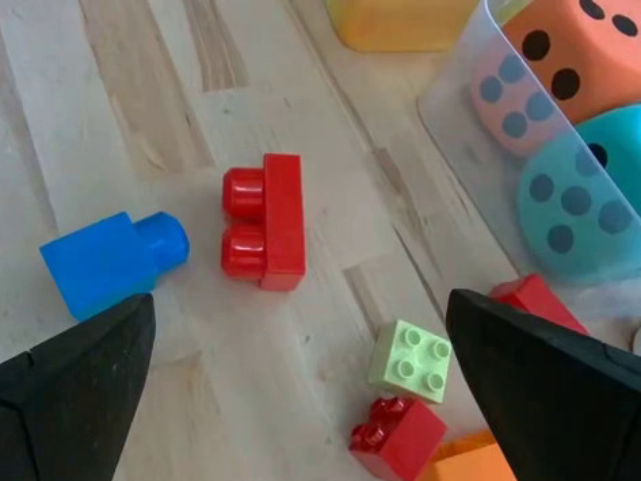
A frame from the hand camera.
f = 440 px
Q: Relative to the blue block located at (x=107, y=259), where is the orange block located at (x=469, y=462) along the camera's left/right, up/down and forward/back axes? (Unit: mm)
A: right 154, down 89, forward 7
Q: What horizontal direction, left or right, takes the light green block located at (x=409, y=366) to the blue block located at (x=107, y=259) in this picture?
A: left
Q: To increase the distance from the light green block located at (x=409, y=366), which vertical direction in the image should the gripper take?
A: up
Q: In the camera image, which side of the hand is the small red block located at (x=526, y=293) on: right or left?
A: right
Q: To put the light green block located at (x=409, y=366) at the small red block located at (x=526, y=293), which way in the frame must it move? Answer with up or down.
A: up
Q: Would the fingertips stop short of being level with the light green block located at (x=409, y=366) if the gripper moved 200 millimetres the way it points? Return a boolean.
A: False
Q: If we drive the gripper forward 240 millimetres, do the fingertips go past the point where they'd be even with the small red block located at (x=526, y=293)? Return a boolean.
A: True
